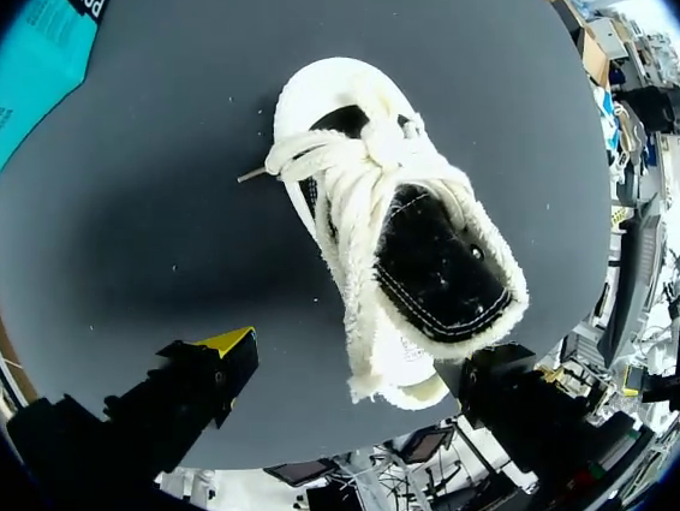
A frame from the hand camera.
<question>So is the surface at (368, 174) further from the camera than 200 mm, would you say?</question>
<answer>Nope</answer>
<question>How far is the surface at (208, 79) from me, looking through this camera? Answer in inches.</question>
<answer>5.4 in.</answer>
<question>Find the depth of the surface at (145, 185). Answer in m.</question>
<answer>About 0.145 m from the camera.</answer>
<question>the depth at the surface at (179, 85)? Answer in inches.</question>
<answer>It's about 5.3 in away.</answer>
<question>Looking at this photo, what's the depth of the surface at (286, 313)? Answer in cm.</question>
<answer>About 18.5 cm.</answer>
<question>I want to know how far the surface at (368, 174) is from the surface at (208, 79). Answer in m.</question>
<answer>My estimate is 0.154 m.</answer>
